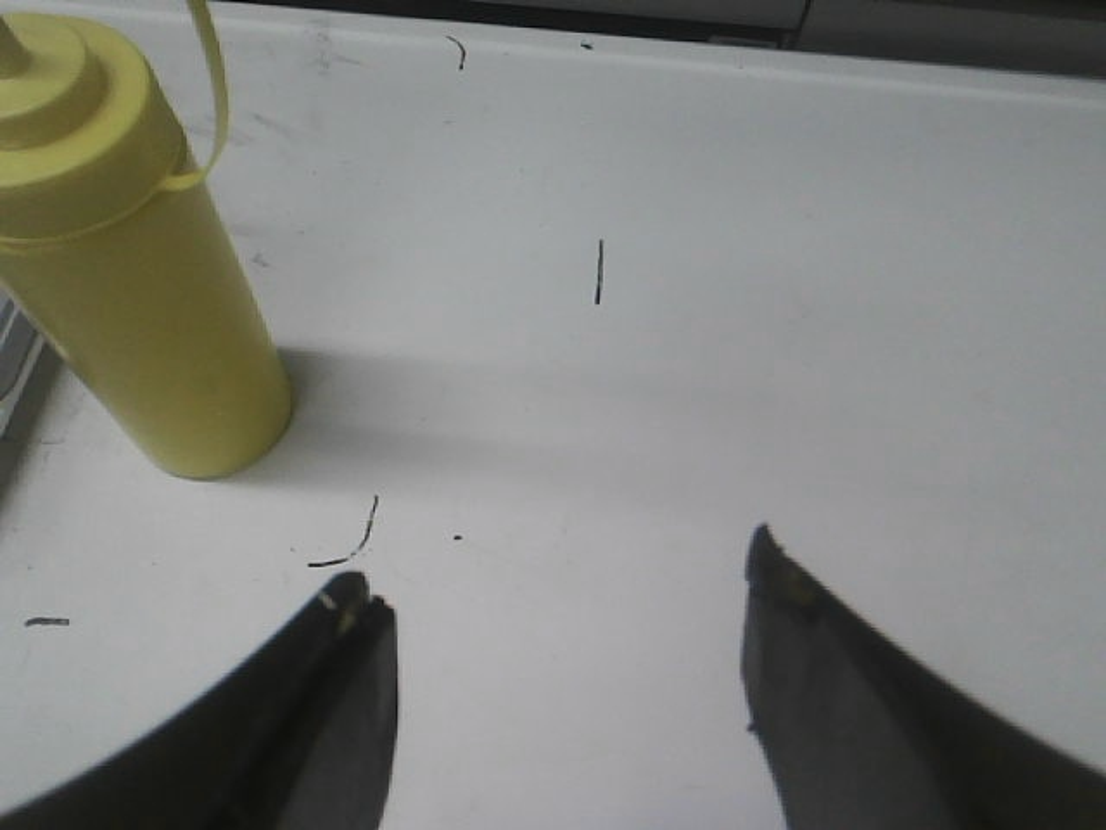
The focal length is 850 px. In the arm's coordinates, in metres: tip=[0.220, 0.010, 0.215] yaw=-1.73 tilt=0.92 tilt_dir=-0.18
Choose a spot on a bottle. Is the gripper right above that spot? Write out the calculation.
Bottle: pixel (121, 267)
Going straight down, the gripper lands at: (553, 811)
Offset right in the picture ≈ -0.114 m
Offset up in the picture ≈ 0.115 m
Picture right, in the arm's axes = (cos(yaw), sin(yaw)) = (cos(-1.73), sin(-1.73)) = (-0.159, -0.987)
Picture up, in the arm's axes = (-sin(yaw), cos(yaw)) = (0.987, -0.159)
Move = offset right * picture right + offset up * picture up = -0.114 * (-0.159, -0.987) + 0.115 * (0.987, -0.159) = (0.132, 0.094) m
Target = tip + move = (0.220, 0.010) + (0.132, 0.094) = (0.352, 0.104) m
Length of the move = sqrt(0.132^2 + 0.094^2) = 0.162 m
Lined up (within 0.02 m)? 0.162 >= 0.02, so no
